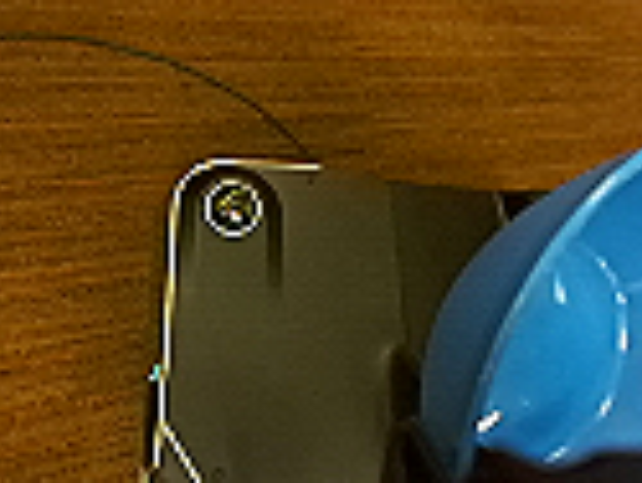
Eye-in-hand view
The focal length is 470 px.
**closer to camera: the point at x=259, y=346 or the point at x=428, y=125?**
the point at x=259, y=346

**Estimate the distance between the camera and the point at x=449, y=110. (in mm)**
around 861 millimeters

**camera to the point at x=33, y=357 distance pls
(in mm)**
around 573 millimeters

**Guess how far the point at x=618, y=285 is from the lens. (in mm)**
around 169 millimeters

**camera to the point at x=588, y=208 distance pls
(in mm)**
around 104 millimeters

**For this image, determine the depth of the point at x=572, y=187. (in mm)**
around 133 millimeters

